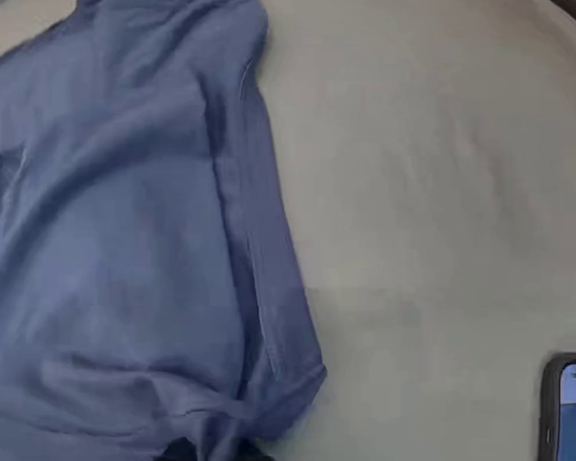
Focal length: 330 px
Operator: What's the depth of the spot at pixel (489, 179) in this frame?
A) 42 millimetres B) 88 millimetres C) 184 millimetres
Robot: C)
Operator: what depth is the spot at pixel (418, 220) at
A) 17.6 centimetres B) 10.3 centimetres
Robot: A)
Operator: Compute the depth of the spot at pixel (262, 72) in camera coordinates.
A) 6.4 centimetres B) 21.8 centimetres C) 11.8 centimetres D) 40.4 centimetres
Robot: B)
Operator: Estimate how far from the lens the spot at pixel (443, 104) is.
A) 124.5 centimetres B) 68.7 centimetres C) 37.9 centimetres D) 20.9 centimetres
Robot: D)
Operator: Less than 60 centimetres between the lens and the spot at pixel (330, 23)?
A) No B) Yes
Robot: B)
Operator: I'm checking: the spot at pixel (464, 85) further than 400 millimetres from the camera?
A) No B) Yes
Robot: A)
